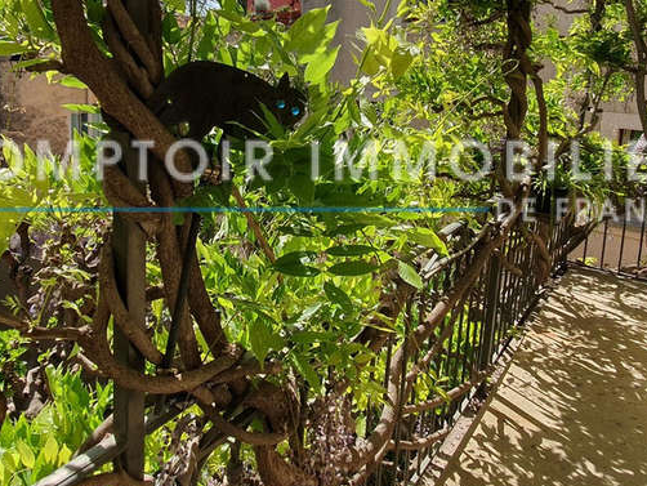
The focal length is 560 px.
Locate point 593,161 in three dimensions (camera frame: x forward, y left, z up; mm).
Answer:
(4236, -1891, 620)

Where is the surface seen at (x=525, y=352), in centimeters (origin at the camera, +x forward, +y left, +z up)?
(384, -122, -64)

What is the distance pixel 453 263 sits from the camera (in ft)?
7.88

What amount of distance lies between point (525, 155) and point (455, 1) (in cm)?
100

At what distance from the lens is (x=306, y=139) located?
0.79 metres

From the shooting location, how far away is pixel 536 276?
4.31 m

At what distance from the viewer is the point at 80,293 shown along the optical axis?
123 cm

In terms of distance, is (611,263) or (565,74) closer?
(565,74)

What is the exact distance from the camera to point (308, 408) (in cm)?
140

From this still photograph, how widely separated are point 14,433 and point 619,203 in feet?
18.9

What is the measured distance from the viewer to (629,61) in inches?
171

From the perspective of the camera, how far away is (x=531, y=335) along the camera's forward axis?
4092mm

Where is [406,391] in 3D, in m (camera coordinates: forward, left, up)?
(2.04, -0.26, -0.47)

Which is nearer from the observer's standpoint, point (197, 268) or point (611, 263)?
point (197, 268)

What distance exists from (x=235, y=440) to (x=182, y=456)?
0.16 meters

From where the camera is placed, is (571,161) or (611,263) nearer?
(571,161)

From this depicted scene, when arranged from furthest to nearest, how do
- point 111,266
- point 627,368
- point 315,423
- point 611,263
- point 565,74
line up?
point 611,263, point 565,74, point 627,368, point 315,423, point 111,266

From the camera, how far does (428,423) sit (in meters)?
2.81

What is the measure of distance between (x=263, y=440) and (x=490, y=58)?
7.91 ft

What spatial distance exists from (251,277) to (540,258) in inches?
138

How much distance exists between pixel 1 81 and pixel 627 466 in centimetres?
1130

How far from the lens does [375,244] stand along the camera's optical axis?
107cm

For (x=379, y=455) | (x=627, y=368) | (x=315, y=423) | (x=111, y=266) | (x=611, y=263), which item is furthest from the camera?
(x=611, y=263)
